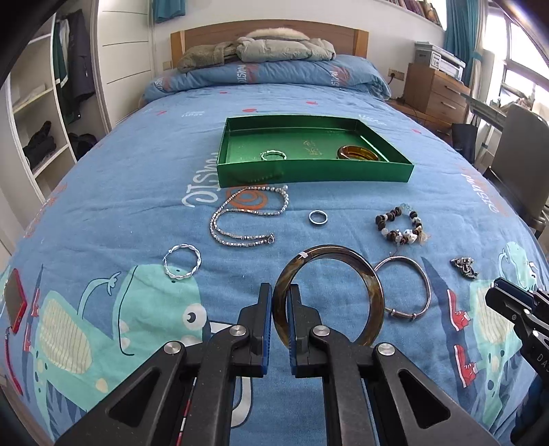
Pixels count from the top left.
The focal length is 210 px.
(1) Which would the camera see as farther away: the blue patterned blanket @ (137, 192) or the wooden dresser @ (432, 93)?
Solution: the wooden dresser
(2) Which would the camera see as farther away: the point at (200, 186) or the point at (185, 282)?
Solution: the point at (200, 186)
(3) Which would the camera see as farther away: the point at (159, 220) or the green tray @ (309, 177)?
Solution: the green tray @ (309, 177)
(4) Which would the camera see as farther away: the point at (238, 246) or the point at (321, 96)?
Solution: the point at (321, 96)
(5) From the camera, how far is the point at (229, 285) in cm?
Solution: 18.2 centimeters
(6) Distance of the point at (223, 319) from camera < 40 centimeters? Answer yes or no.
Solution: yes
